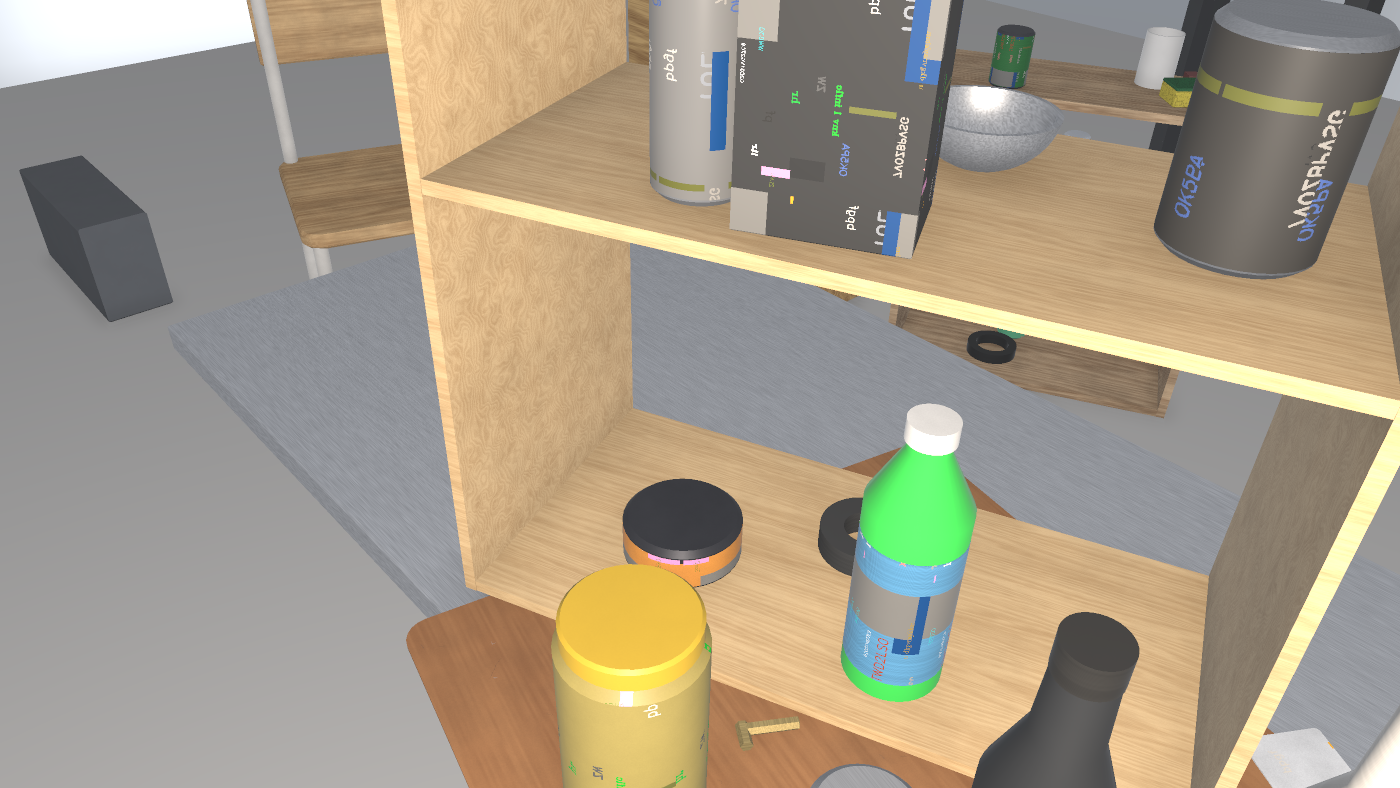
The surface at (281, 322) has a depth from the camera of 102.8 cm.
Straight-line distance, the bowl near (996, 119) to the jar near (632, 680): 37.9 cm.
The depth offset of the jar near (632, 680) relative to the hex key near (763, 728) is -13.7 cm.
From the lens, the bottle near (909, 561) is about 58.5 cm away.
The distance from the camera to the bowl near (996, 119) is 61.6 cm.
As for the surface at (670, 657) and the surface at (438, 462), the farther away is the surface at (438, 462).
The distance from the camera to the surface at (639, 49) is 285.5 cm.
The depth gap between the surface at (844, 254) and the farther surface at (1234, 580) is 14.9 cm.
